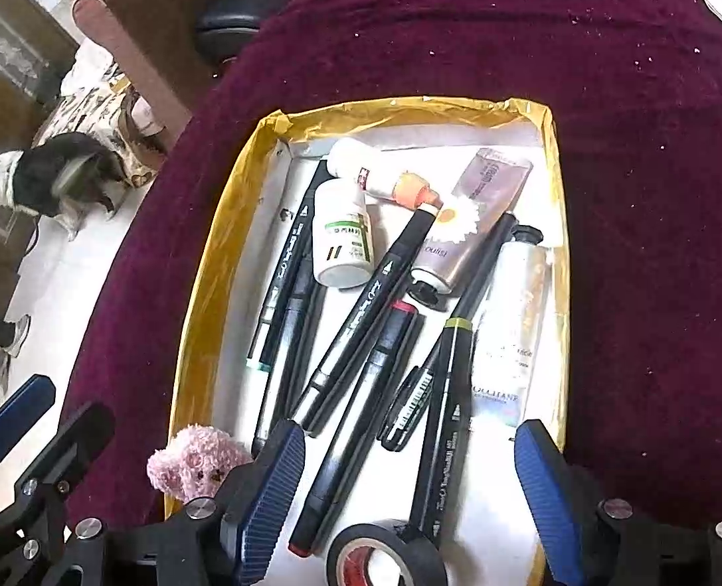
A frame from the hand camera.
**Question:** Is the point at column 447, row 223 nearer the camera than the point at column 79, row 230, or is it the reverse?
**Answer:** The nearer to the camera, of the point at column 447, row 223 and the point at column 79, row 230, is the point at column 447, row 223.

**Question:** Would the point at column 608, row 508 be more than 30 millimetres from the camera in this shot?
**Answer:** yes

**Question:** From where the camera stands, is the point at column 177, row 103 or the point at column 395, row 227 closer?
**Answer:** Depth-wise, of the point at column 177, row 103 and the point at column 395, row 227, the nearer is the point at column 395, row 227.

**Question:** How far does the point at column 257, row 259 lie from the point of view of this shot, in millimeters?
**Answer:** The distance between the camera and the point at column 257, row 259 comes out to 234 millimetres.

